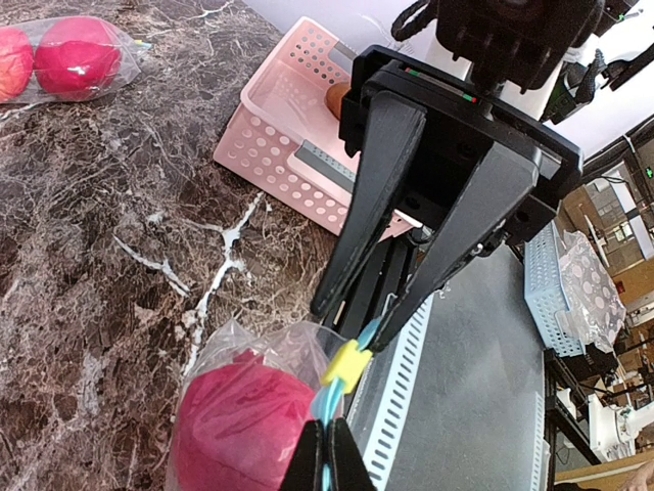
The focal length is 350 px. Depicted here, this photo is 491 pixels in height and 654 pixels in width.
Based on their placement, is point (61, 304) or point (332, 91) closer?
point (61, 304)

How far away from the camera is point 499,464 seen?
36.7 centimetres

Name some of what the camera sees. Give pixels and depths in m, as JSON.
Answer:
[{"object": "yellow slider", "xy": [346, 364], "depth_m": 0.095}]

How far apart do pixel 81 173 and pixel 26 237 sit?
0.232 ft

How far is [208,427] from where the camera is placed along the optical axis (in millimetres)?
112

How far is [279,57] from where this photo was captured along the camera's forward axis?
1.494ft

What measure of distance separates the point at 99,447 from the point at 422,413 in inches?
11.84

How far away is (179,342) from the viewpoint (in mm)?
227

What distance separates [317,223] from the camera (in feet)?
1.206

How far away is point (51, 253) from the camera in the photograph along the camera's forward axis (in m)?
0.193

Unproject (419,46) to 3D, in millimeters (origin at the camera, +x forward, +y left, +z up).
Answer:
(543, -182, 360)

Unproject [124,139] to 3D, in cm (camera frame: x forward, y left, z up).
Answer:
(26.8, 17.1, 9.5)

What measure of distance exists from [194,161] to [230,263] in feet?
0.345

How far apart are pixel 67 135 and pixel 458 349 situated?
1.606ft

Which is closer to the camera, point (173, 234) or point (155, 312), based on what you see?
point (155, 312)

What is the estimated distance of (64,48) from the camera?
0.614ft

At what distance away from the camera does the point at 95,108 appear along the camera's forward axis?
10.26 inches

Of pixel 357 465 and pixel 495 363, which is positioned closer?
pixel 357 465
